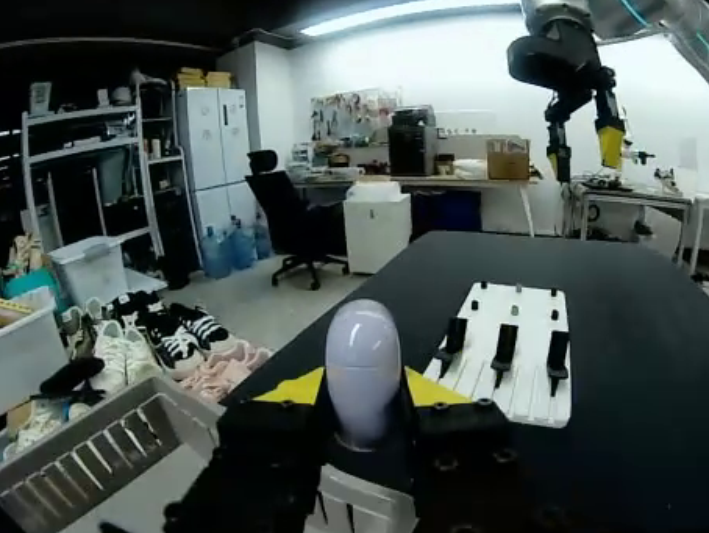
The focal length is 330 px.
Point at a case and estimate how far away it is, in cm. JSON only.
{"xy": [363, 361], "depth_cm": 9.0}
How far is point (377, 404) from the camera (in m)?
0.09
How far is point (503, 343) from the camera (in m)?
0.33
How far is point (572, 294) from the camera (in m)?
0.48
